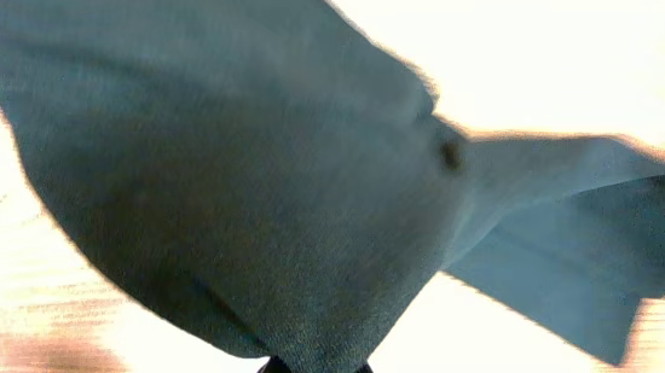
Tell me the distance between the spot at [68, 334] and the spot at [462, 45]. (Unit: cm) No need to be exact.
Approximately 37 cm.
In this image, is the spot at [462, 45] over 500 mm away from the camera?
No.
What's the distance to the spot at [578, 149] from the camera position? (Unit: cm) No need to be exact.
Approximately 37 cm.
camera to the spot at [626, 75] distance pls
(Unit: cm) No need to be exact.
Approximately 38 cm.
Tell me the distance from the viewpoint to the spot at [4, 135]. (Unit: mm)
Approximately 248 mm.
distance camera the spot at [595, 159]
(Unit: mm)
Approximately 369 mm.
